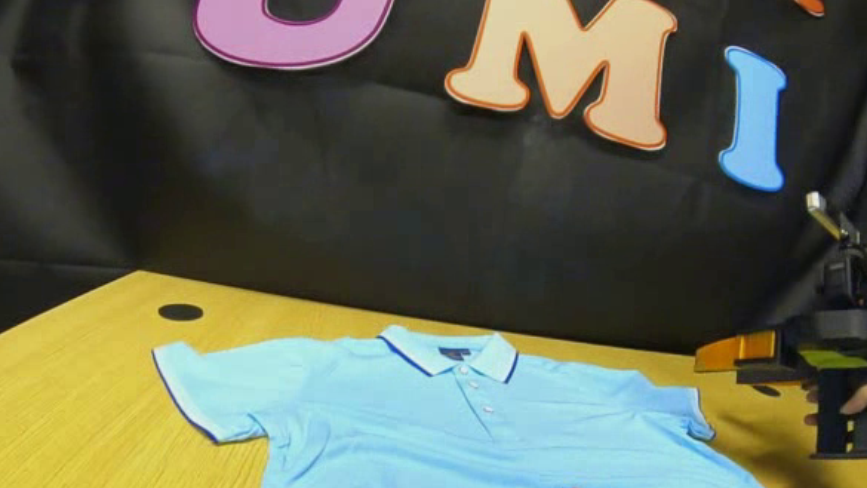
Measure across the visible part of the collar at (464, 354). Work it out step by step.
Physical span: about 14.6 cm
Edges: (393, 348), (516, 359)
Span in pixels = sqrt((516 - 393)^2 + (359 - 348)^2) = 123 px
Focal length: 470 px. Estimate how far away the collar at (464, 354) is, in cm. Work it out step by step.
Distance from the camera = focal length * physical span / span in pixels = 470 * 14.6 / 123 = 55.8 cm
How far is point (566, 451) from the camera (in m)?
0.36
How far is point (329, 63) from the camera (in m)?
0.52
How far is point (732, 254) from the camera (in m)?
0.67
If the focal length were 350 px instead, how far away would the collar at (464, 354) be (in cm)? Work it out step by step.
Distance from the camera = focal length * physical span / span in pixels = 350 * 14.6 / 123 = 41.5 cm
